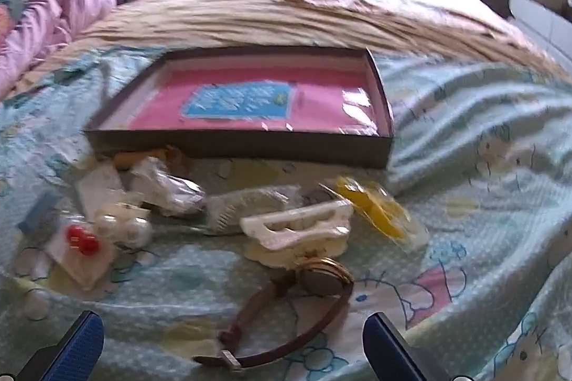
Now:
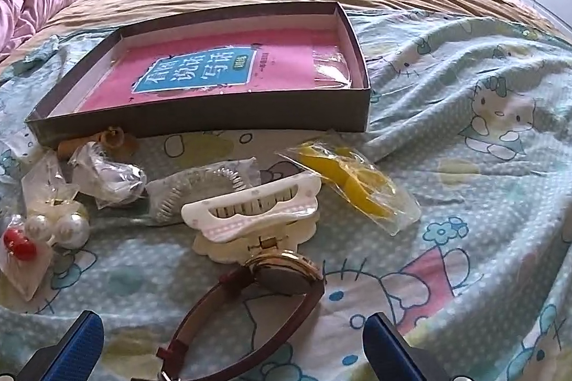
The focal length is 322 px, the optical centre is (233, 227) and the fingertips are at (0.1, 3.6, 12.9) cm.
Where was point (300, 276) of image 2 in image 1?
[336, 279]
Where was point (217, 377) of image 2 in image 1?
[269, 355]
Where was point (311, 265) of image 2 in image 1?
[346, 271]
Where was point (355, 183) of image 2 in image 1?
[379, 210]
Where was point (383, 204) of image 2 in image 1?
[400, 228]
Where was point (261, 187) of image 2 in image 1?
[306, 209]
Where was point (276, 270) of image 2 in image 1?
[318, 273]
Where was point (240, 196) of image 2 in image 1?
[289, 215]
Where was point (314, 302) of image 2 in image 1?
[344, 301]
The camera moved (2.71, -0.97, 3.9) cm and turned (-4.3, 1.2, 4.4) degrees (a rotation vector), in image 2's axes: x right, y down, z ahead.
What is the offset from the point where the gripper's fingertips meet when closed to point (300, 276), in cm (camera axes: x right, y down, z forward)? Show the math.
Match in image 1: (336, 279)
Lens distortion: too large to triangulate
Depth by eye ~ 14.0 cm
Right of the camera = (x - centre x) * depth / focal length = (300 - 233) * 14.0 / 322 = 2.9 cm
Down from the camera = (y - centre y) * depth / focal length = (276 - 227) * 14.0 / 322 = 2.1 cm
From the fingertips = (right, down, depth) - fingertips = (2.9, 2.1, 14.0) - (0.1, 3.6, 12.9) = (2.8, -1.5, 1.1) cm
Between the fingers? maybe
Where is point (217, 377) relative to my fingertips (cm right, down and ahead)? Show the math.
Match in image 1: (269, 355)
Lens distortion: too large to triangulate
Depth by eye ~ 12.6 cm
Right of the camera ~ -0.7 cm
Down from the camera ~ 6.4 cm
From the fingertips = (right, down, depth) - fingertips = (-0.7, 6.4, 12.6) - (0.1, 3.6, 12.9) = (-0.8, 2.8, -0.3) cm
Between the fingers? no
